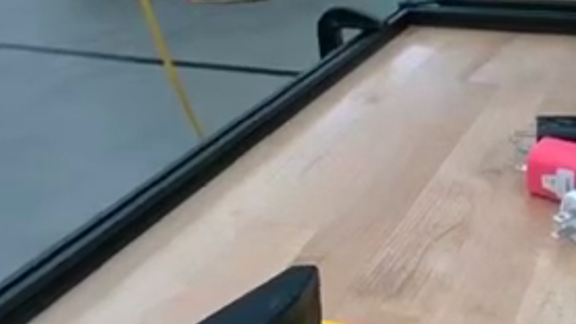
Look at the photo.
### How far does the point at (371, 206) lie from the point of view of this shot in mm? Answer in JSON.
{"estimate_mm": 452}

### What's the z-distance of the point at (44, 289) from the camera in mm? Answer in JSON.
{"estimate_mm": 420}

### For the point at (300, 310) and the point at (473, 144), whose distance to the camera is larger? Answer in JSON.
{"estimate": "point at (473, 144)"}

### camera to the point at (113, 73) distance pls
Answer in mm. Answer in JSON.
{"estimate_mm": 3349}

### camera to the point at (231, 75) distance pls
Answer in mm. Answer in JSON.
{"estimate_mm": 3119}

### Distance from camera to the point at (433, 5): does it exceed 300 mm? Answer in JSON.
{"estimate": true}

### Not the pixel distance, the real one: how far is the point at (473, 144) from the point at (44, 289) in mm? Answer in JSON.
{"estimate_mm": 302}

